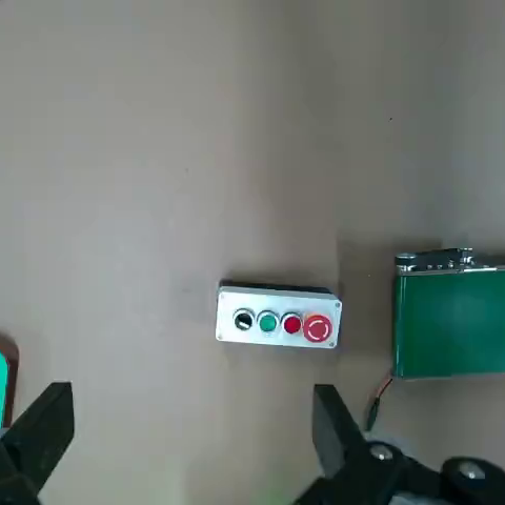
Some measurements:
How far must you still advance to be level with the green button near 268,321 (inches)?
15.4 inches.
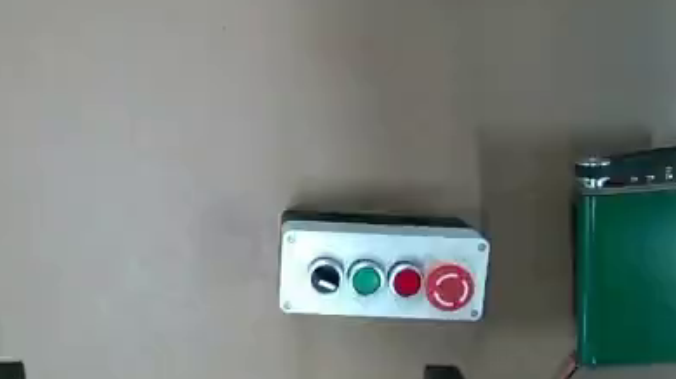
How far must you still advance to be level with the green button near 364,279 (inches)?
15.1 inches.
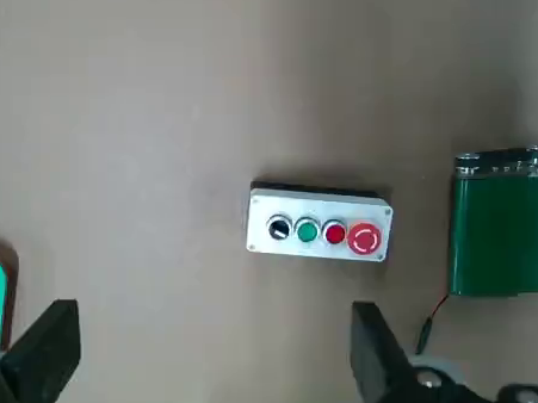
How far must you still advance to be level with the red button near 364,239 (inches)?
14.7 inches.
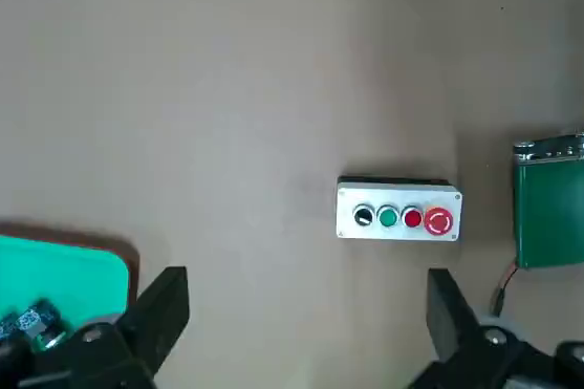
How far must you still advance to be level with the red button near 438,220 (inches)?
14.8 inches.
